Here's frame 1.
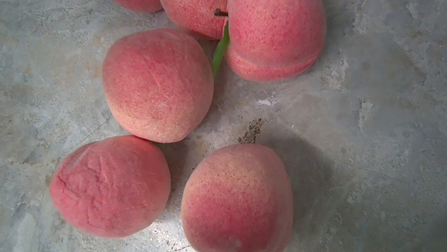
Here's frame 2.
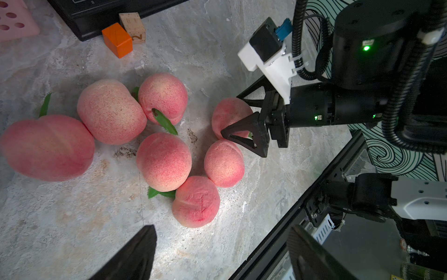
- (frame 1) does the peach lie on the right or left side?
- left
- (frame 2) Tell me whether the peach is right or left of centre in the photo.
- left
